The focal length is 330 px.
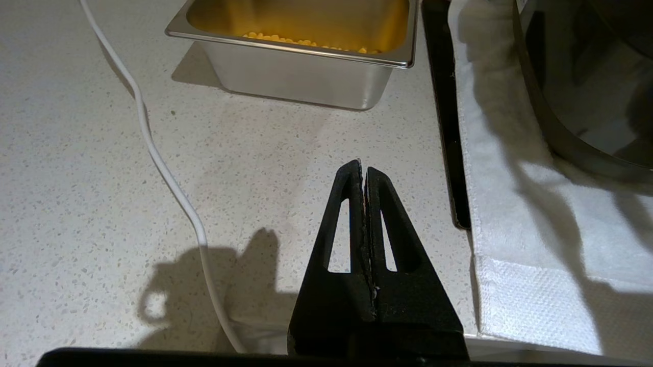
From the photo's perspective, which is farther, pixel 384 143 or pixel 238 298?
pixel 384 143

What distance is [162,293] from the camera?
28.4 centimetres

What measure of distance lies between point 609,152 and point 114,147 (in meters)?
0.507

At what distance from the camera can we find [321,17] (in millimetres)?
443

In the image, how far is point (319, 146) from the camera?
1.236 ft

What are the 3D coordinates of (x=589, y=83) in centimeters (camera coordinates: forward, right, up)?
(29.9, 23.9, 9.5)

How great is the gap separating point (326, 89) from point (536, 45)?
0.246 m

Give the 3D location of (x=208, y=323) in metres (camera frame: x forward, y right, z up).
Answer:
(0.271, -0.097, -0.112)

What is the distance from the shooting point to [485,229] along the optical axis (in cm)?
32.2

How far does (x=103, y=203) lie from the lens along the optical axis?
330 mm

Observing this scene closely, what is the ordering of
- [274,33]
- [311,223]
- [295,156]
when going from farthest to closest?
[274,33]
[295,156]
[311,223]

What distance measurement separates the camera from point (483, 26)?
1.627 feet

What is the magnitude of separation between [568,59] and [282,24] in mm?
343

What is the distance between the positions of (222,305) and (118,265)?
0.105 meters

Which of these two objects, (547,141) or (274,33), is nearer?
(547,141)

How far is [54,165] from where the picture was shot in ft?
1.159

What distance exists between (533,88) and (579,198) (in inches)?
5.35

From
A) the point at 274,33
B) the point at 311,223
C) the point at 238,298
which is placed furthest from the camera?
the point at 274,33

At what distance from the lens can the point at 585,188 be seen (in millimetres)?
350

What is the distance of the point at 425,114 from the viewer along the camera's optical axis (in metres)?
0.409

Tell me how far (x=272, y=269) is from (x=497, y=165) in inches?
10.39

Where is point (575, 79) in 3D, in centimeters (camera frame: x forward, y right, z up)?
(31.4, 23.7, 10.4)

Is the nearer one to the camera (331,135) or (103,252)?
(103,252)
